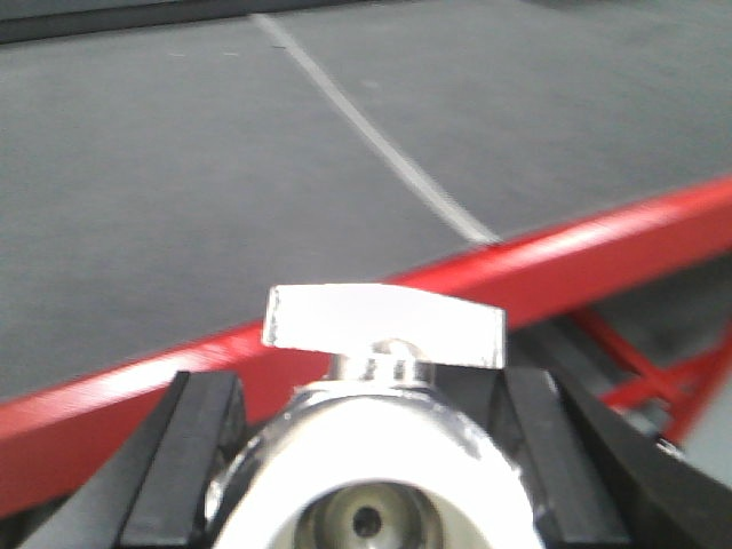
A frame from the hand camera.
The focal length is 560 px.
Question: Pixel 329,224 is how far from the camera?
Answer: It's roughly 22.9in from the lens.

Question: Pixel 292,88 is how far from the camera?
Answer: It's roughly 36.4in from the lens.

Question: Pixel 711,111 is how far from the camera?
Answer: It's roughly 30.2in from the lens.

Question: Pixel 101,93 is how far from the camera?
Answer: It's roughly 35.4in from the lens.

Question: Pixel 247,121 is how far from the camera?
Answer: It's roughly 32.6in from the lens.

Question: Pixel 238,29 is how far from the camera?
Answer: It's roughly 45.4in from the lens.

